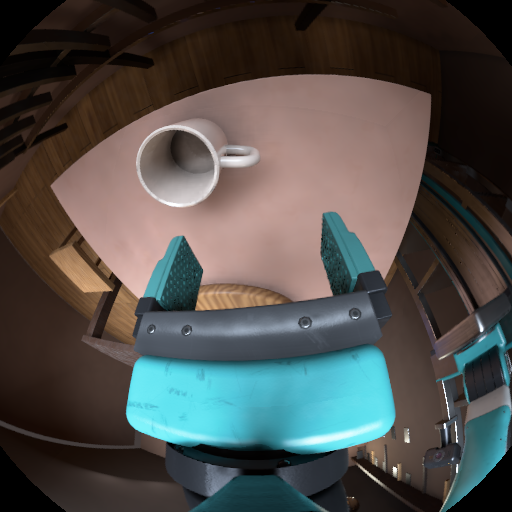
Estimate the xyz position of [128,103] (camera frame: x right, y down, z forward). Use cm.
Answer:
(-63.4, -75.8, 58.6)

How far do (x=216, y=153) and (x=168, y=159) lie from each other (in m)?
0.097

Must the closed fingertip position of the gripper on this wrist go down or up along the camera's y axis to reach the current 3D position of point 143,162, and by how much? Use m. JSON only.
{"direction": "up", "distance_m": 0.079}

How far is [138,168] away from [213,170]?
0.094m

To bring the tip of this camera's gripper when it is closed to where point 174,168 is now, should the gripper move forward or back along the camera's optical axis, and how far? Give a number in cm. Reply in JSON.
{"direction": "forward", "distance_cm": 7.2}

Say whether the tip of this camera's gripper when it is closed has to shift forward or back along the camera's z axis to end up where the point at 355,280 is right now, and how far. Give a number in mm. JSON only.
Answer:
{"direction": "back", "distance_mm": 55}

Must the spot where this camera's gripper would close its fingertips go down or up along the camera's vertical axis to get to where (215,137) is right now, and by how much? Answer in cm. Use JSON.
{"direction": "up", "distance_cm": 10.0}

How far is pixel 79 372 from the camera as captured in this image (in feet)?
6.540

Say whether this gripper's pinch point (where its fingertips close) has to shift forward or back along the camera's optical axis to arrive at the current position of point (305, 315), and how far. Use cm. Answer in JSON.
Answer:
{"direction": "back", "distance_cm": 6.9}

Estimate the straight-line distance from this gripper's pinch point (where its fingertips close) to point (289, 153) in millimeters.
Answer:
147

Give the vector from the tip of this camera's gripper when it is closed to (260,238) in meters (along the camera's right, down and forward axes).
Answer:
(0.008, -0.020, 0.177)

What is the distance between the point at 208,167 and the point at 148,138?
10.1 cm

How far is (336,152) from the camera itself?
0.204m

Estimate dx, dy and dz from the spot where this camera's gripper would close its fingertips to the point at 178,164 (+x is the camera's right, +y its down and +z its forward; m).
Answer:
(-0.097, -0.108, 0.079)

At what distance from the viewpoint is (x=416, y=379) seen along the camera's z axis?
1.024m

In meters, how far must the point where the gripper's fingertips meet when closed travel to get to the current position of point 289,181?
0.146

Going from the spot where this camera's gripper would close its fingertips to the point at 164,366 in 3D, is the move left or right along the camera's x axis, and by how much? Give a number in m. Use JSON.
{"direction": "left", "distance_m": 0.032}

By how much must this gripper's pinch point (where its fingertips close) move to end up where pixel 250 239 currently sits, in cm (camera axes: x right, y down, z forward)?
(-0.8, -1.9, 17.9)

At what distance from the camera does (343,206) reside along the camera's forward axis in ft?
0.861

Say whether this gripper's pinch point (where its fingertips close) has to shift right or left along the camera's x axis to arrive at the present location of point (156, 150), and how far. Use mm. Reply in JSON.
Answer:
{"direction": "left", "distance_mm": 103}
